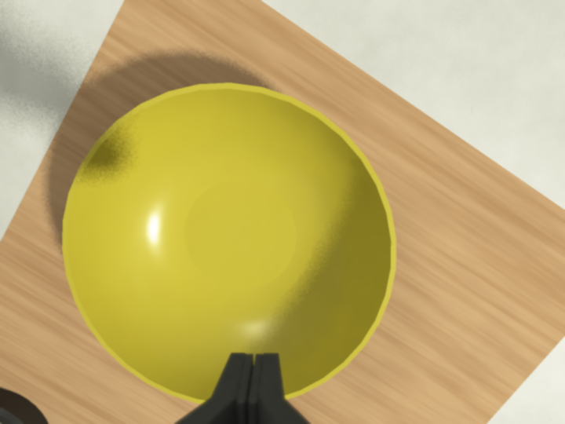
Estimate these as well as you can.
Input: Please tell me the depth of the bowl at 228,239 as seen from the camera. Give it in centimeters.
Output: Looks like 27.3 centimetres.
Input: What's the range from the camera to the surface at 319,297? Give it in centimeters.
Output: The camera is 26.5 centimetres from the surface at 319,297.
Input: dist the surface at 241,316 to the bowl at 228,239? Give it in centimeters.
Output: 5.7 centimetres
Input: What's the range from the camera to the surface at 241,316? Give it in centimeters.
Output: Approximately 27.8 centimetres.
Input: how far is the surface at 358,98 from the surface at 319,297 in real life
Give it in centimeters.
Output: 13.7 centimetres
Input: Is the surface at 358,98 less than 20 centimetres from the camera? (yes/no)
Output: No
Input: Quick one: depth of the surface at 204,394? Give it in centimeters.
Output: Depth: 24.3 centimetres.
